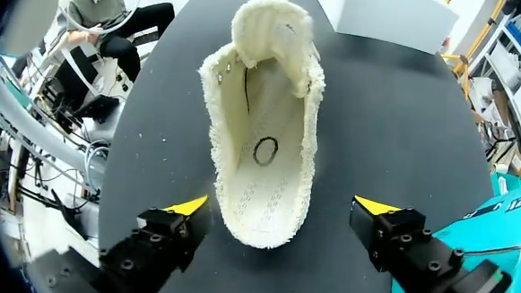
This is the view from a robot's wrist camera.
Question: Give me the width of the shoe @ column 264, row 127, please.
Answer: I'd say 7.5 centimeters.

